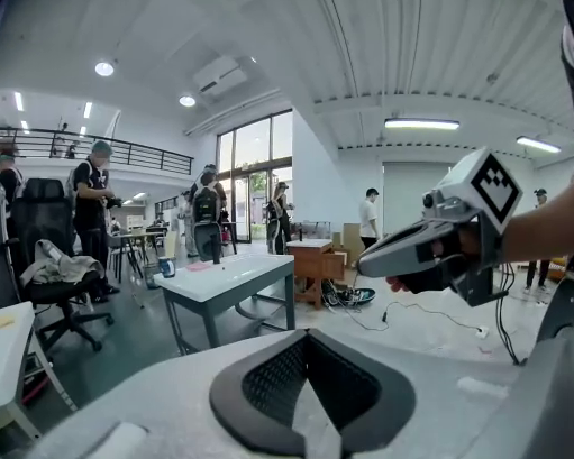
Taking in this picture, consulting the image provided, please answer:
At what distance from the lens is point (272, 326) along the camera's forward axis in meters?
1.226

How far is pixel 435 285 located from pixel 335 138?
4054mm

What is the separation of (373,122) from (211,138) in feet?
19.821

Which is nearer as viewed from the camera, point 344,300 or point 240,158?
point 344,300

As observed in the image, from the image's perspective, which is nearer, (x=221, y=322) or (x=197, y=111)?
(x=221, y=322)

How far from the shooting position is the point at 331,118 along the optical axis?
2.728 m

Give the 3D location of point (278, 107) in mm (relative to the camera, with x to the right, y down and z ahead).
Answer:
(-374, -3954, 4945)

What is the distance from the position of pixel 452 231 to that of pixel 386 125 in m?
2.944

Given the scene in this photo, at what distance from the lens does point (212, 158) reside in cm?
623.4

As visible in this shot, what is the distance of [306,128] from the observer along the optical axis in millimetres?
4407

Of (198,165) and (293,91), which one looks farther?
(198,165)

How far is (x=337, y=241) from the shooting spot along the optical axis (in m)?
4.147

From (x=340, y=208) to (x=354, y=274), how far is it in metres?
1.851

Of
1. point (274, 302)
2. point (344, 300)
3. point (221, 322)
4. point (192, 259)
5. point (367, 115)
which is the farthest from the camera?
point (192, 259)

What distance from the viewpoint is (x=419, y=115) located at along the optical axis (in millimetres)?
2086

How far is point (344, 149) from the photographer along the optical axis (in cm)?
401.2

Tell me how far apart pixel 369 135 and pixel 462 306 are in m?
3.559

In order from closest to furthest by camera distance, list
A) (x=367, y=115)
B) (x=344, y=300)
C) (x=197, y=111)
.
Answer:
1. (x=344, y=300)
2. (x=367, y=115)
3. (x=197, y=111)

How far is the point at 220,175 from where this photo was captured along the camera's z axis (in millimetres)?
6324

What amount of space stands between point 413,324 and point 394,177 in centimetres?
348.9

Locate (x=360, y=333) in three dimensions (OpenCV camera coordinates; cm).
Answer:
(65.1, 95.4, 128.2)

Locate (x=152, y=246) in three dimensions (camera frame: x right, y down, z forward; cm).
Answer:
(-392.3, 40.5, 433.3)

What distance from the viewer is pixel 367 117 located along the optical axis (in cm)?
252.0
